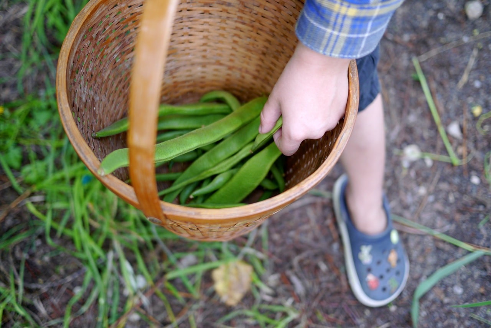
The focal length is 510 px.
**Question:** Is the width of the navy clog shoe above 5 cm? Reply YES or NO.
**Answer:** YES

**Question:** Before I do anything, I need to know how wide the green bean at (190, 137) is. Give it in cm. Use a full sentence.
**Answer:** Width-wise, the green bean at (190, 137) comes in at 1.6 cm.

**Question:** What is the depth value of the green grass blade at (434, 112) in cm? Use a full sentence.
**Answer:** As far as I can tell, the green grass blade at (434, 112) is 71.8 cm from the camera.

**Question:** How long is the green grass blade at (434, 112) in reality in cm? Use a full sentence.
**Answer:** The longest visible dimension of the green grass blade at (434, 112) is 16.2 cm.

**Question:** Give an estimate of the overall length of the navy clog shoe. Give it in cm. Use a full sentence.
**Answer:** The real-world length of the navy clog shoe comes to approximately 16.8 cm.

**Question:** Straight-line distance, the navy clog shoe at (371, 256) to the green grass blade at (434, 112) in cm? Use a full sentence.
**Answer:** Measured in 3D, the distance from the navy clog shoe at (371, 256) to the green grass blade at (434, 112) is 22.6 cm.

